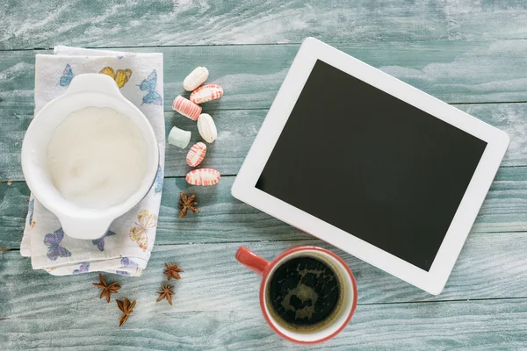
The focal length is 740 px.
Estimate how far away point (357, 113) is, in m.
0.757
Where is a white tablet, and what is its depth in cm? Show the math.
Position in the image: (371, 164)
Edges: (269, 111), (474, 217)
Apparent size = √((474 - 269)² + (217 - 111)²) = 231 px
Real size ≈ 23.5 cm
Depth = focal length × real size / apparent size = 740 × 23.5 / 231 = 75.3 cm
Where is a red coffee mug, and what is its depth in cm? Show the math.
Position in the image: (286, 256)
Edges: (238, 248), (350, 319)
Apparent size = √((350 - 238)² + (319 - 248)²) = 133 px
Real size ≈ 12.8 cm
Depth = focal length × real size / apparent size = 740 × 12.8 / 133 = 71.2 cm
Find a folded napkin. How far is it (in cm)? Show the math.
Position in the image: (134, 222)
Edges: (89, 271), (110, 52)
Apparent size = √((110 - 89)² + (271 - 52)²) = 220 px
Real size ≈ 22.8 cm
Depth = focal length × real size / apparent size = 740 × 22.8 / 220 = 76.7 cm
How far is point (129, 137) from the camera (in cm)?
73.5
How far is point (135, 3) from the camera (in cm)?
81.4
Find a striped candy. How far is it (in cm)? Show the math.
Position in the image: (203, 176)
Edges: (185, 177), (220, 176)
Apparent size = √((220 - 185)² + (177 - 176)²) = 35 px
Real size ≈ 3.6 cm
Depth = focal length × real size / apparent size = 740 × 3.6 / 35 = 76.1 cm
